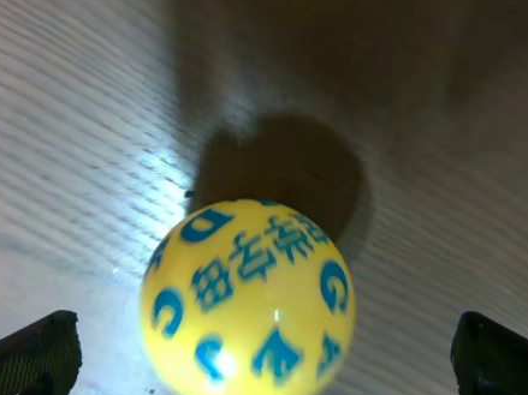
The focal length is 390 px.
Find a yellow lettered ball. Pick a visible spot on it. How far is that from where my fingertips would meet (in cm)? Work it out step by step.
Where the fingertips would meet: at (255, 333), depth ≈ 9.5 cm
Yellow lettered ball: at (248, 310), depth ≈ 9.2 cm
Ahead = object depth − fingertip depth = 9.2 − 9.5 = -0.3 cm
Right of the fingertips ≈ -0.2 cm
Down from the fingertips ≈ -0.7 cm
Straight-line distance = √(ahead² + right² + down²) = √((-0.3)² + (-0.2)² + (-0.7)²) = 0.8 cm
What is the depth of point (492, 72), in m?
0.124
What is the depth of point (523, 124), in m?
0.130
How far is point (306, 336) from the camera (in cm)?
9.4
